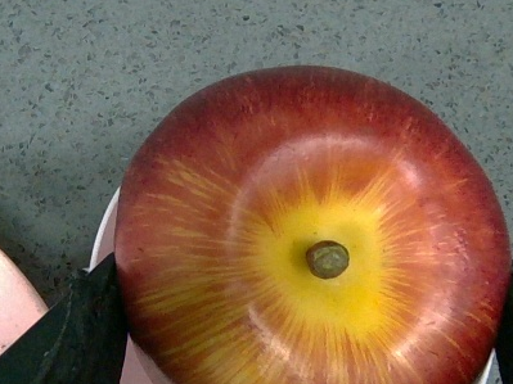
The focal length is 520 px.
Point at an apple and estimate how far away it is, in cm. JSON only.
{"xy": [313, 253], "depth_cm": 8.2}
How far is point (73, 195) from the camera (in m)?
0.193
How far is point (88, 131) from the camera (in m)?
0.203
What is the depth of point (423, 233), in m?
0.084
